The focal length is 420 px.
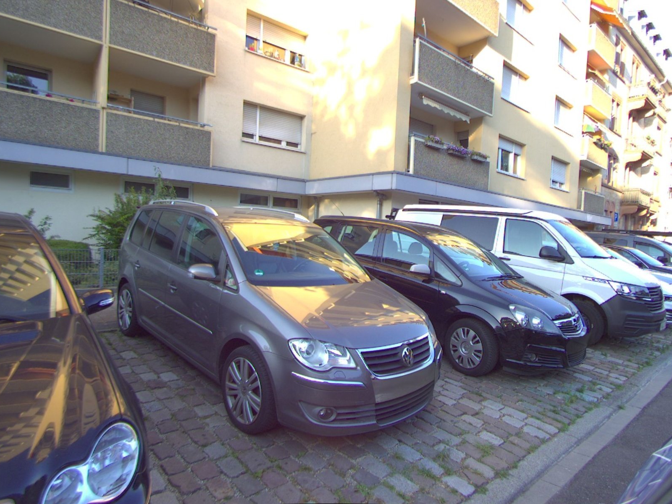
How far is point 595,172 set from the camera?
24395mm

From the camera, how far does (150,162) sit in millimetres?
10947

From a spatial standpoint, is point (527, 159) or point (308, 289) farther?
point (527, 159)

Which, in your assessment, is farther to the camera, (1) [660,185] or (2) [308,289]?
(1) [660,185]

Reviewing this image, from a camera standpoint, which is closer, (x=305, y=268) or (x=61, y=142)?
(x=305, y=268)

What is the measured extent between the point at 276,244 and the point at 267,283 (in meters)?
1.06

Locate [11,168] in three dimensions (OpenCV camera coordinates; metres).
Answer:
(-7.72, -1.92, 9.82)

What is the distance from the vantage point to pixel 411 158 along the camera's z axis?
39.6 feet

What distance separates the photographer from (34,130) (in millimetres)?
9647

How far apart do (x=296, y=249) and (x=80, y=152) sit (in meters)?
7.84

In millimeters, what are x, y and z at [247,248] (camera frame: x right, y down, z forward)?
(-1212, -49, 5647)

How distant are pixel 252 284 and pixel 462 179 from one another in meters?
11.9

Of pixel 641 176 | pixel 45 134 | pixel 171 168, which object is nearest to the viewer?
pixel 45 134

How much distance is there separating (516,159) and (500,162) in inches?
74.1

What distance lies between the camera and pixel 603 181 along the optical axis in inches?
953

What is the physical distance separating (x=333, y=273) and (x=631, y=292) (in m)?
4.77

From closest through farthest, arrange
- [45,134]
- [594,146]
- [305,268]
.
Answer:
1. [305,268]
2. [45,134]
3. [594,146]

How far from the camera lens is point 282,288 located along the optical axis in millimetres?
3200

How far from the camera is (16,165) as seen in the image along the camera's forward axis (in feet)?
32.3

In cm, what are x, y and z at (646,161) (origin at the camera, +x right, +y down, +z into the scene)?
(2144, -606, 2901)

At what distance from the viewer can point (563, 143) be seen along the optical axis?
66.0 ft

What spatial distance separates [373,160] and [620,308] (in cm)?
811

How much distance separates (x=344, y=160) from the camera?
1362 cm
